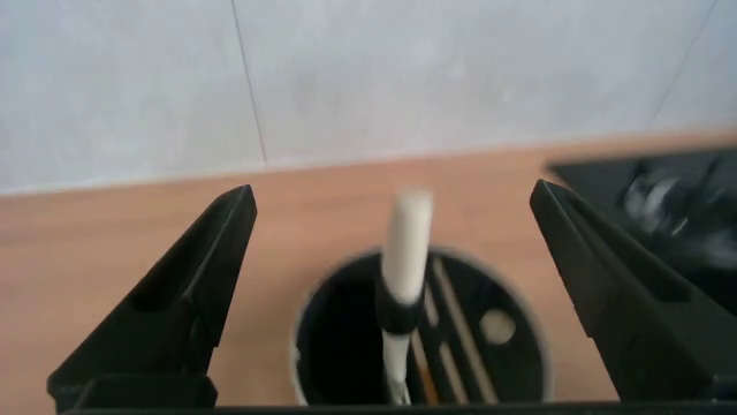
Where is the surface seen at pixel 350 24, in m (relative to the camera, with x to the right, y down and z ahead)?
(-0.028, -0.285, 0.567)

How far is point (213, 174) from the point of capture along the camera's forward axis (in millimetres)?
649

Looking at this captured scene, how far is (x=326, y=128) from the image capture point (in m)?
0.67

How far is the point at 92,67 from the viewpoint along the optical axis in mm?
529

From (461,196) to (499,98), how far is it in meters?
0.21

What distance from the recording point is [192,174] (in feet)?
2.12

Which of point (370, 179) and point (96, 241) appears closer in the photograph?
point (96, 241)

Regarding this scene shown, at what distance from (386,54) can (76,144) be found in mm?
518

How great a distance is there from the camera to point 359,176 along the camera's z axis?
656 mm

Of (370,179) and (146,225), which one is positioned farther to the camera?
(370,179)

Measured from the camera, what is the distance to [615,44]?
655 millimetres

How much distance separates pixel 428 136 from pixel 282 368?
497 millimetres

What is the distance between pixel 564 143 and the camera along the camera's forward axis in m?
0.77

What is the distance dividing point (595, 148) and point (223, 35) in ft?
2.37

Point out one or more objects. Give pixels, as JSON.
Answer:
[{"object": "white-handled utensil", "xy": [403, 271]}]

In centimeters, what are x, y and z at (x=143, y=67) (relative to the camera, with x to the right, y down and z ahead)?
(-33.1, -21.3, 54.4)

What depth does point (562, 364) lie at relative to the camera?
402 millimetres

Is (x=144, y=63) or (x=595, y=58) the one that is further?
(x=595, y=58)
